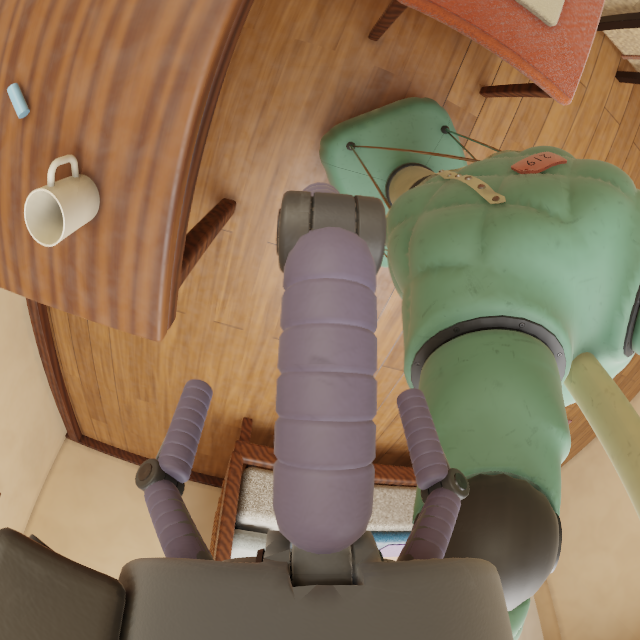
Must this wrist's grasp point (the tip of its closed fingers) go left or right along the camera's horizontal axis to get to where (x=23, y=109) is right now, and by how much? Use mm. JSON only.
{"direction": "left", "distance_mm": 450}

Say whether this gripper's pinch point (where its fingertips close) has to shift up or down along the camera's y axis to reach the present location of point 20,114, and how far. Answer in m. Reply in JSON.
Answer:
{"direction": "up", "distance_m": 0.326}

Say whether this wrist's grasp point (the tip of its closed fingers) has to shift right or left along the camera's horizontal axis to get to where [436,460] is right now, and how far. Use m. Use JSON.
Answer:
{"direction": "right", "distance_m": 0.050}

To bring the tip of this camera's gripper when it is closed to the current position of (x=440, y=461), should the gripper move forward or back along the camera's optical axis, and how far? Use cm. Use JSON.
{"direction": "back", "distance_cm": 1.8}

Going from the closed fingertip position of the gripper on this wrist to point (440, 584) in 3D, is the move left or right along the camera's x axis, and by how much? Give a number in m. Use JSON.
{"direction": "right", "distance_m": 0.020}

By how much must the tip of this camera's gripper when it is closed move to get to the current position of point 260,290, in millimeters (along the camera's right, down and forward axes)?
(-244, -134, 1204)

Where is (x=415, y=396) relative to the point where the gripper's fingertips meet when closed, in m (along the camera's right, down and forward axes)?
(0.048, 0.025, 0.011)

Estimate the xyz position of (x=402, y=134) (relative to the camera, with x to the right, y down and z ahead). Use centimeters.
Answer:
(24.0, -54.0, 81.5)

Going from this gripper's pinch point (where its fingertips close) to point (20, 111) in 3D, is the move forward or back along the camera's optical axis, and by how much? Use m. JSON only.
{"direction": "forward", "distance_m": 0.135}

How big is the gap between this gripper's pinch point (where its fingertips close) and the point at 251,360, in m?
1.477

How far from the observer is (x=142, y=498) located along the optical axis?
1897 millimetres

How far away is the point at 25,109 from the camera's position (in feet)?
0.888

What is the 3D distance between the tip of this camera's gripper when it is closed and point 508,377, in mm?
173

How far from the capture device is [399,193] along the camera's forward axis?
0.783 m

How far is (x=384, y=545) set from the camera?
1.489 metres

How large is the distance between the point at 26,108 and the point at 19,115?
0.015m

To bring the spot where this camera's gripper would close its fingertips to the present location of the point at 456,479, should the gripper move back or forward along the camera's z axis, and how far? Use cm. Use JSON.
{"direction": "back", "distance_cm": 2.4}

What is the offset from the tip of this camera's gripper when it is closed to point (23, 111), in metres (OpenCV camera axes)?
(-0.449, -0.329, 0.138)

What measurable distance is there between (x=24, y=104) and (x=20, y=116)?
0.020 m

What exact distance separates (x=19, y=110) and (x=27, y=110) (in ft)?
0.048
